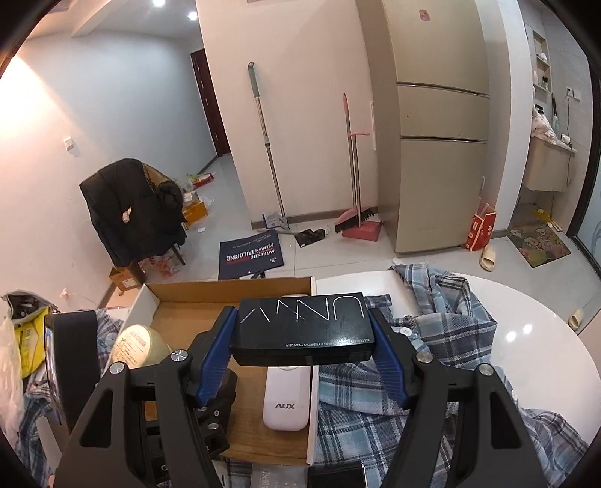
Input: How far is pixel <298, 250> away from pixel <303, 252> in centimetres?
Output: About 4 cm.
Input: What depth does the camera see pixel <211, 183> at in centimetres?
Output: 279 cm or so.
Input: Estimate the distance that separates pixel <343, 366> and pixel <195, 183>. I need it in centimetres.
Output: Somewhere around 313 cm.
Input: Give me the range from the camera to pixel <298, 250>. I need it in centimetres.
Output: About 148 cm.
